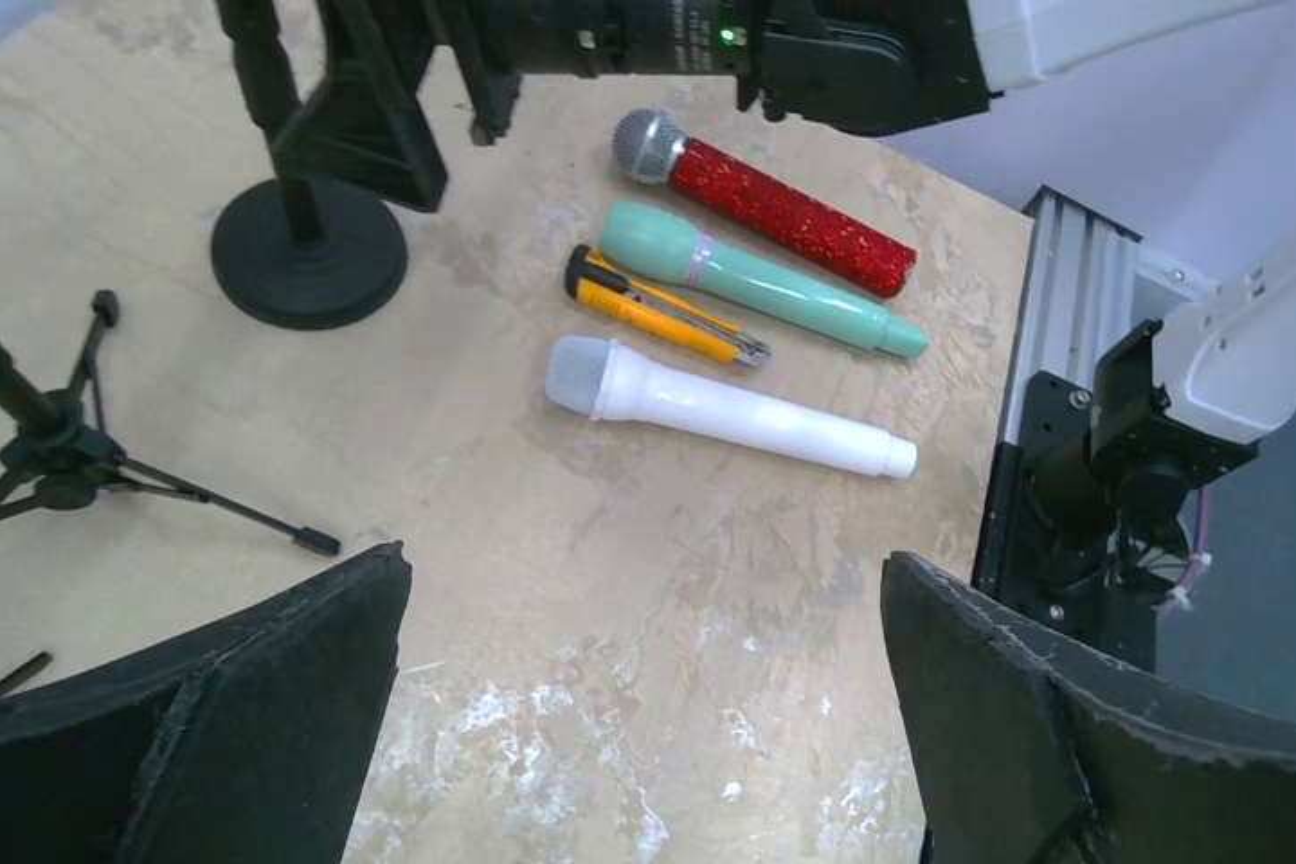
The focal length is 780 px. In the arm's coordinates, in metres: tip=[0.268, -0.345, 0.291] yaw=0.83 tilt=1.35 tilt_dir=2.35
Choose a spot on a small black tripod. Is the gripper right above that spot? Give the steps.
Small black tripod: pixel (62, 454)
Where the gripper would land: (551, 751)
Error right in the picture ≈ -0.221 m
Error up in the picture ≈ 0.104 m
Picture right, in the arm's axes = (cos(yaw), sin(yaw)) = (cos(0.83), sin(0.83)) = (0.675, 0.738)
Picture up, in the arm's axes = (-sin(yaw), cos(yaw)) = (-0.738, 0.675)
Move = error right × picture right + error up × picture up = -0.221 × (0.675, 0.738) + 0.104 × (-0.738, 0.675) = (-0.226, -0.093) m
Target = tip + move = (0.268, -0.345) + (-0.226, -0.093) = (0.042, -0.438) m
Distance to move = √((-0.226)² + (-0.093)²) = 0.244 m
Lined up (within 0.02 m)? 0.244 ≥ 0.02, so no
